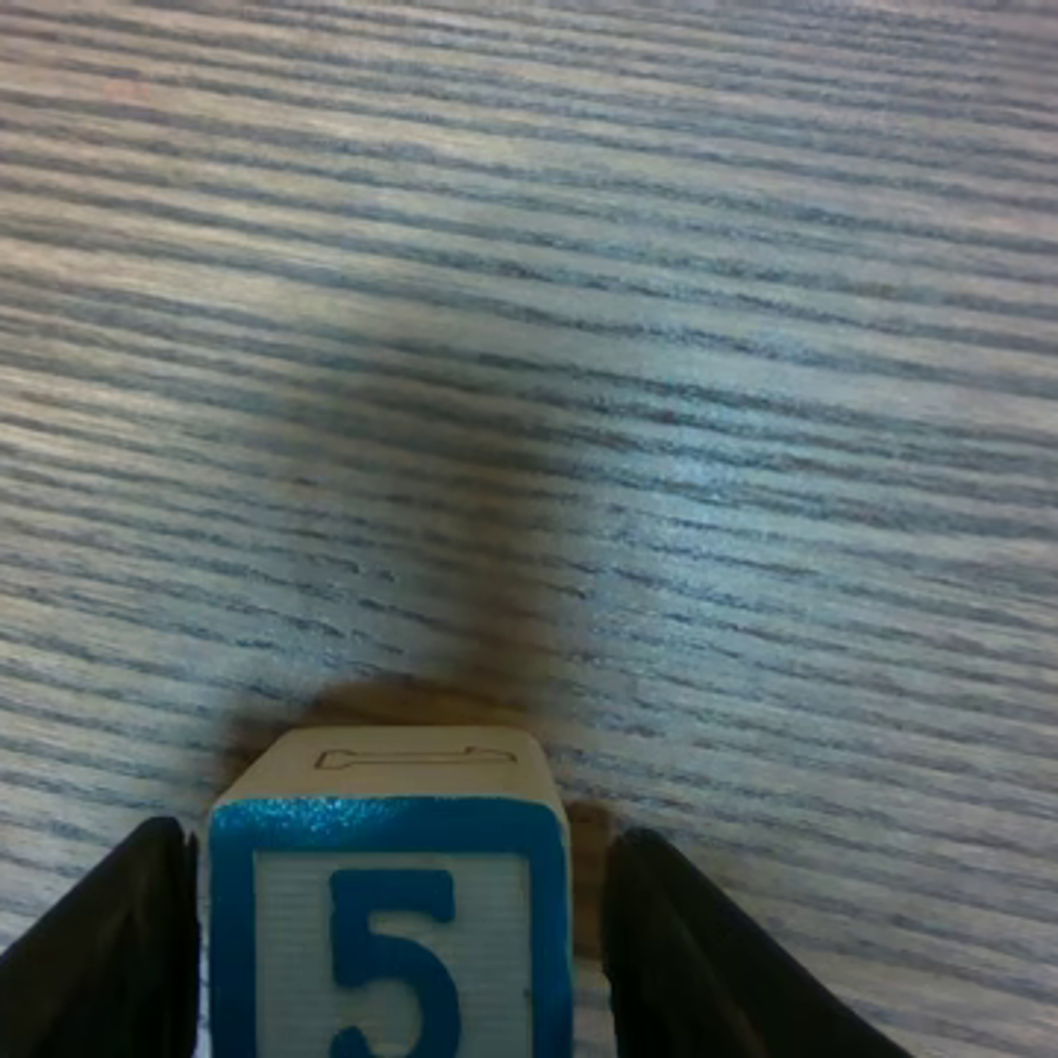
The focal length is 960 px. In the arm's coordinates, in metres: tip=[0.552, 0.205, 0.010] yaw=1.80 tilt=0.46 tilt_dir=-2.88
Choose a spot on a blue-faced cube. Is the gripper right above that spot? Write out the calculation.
Blue-faced cube: pixel (389, 827)
Where the gripper would land: (421, 874)
Error right in the picture ≈ -0.002 m
Error up in the picture ≈ 0.010 m
Picture right, in the arm's axes = (cos(yaw), sin(yaw)) = (cos(1.80), sin(1.80)) = (-0.227, 0.974)
Picture up, in the arm's axes = (-sin(yaw), cos(yaw)) = (-0.974, -0.227)
Move = error right · picture right + error up · picture up = -0.002 · (-0.227, 0.974) + 0.010 · (-0.974, -0.227) = (-0.009, -0.004) m
Target = tip + move = (0.552, 0.205) + (-0.009, -0.004) = (0.543, 0.201) m
Length of the move = √((-0.009)² + (-0.004)²) = 0.010 m
Lined up (within 0.02 m)? 0.010 < 0.02, so yes
